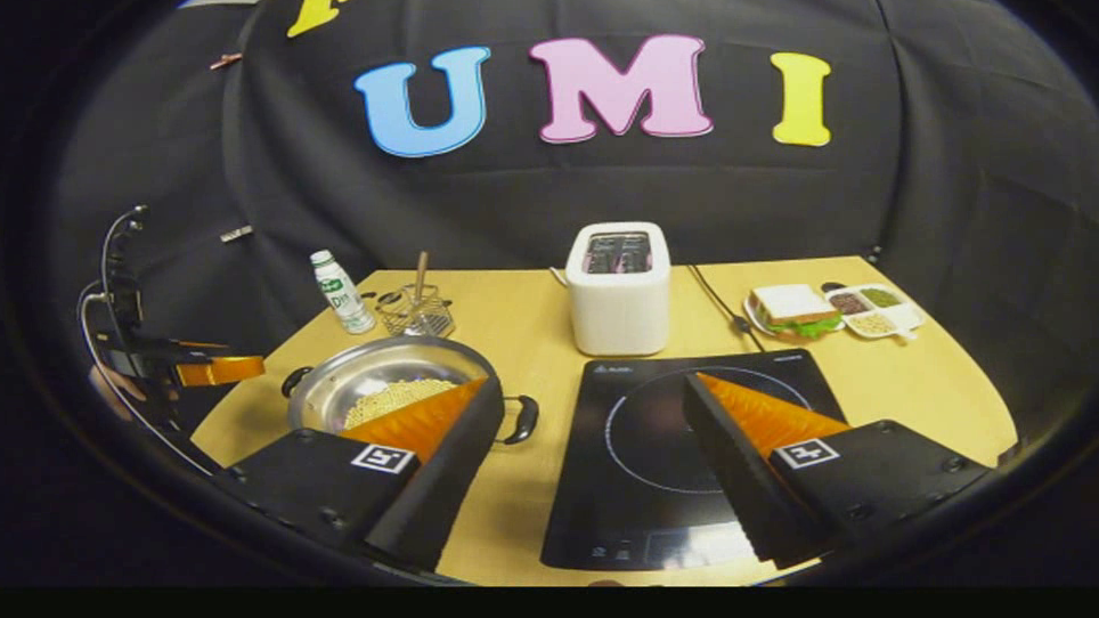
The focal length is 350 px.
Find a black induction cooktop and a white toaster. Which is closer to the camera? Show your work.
Black induction cooktop: at (641, 519), depth ≈ 19.4 cm
White toaster: at (616, 268), depth ≈ 42.2 cm
Depths: 19.4 < 42.2
Answer: black induction cooktop
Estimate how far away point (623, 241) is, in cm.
51.2
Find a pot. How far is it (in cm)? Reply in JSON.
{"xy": [322, 388], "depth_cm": 30.6}
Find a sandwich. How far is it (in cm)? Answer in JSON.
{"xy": [794, 310], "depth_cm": 42.1}
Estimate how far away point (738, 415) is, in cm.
10.4
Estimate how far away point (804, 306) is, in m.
0.426
